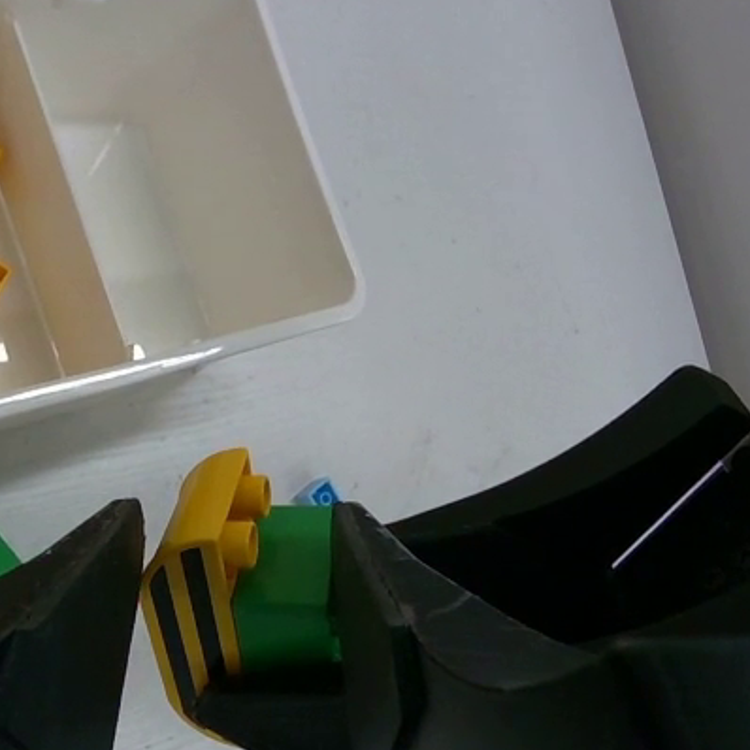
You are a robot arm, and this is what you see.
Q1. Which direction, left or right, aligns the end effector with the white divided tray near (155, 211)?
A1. Left.

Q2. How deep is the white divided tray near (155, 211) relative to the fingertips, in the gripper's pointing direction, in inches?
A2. Roughly 8.4in.

